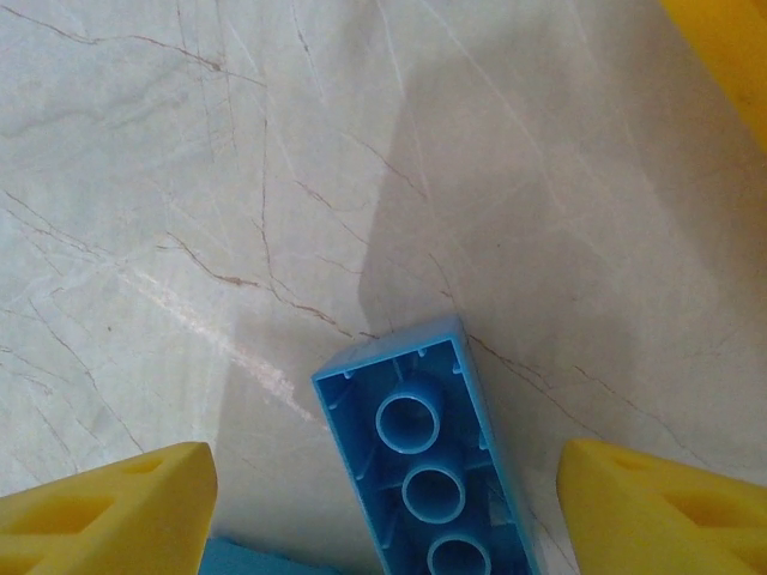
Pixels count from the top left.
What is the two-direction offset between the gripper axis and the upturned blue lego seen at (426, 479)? right 9 mm, then down 13 mm
